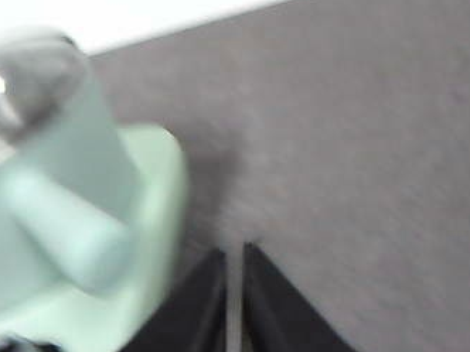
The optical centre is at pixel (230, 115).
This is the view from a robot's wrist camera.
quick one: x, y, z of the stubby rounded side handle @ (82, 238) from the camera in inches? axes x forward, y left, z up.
(10.2, 2.4, -2.0)
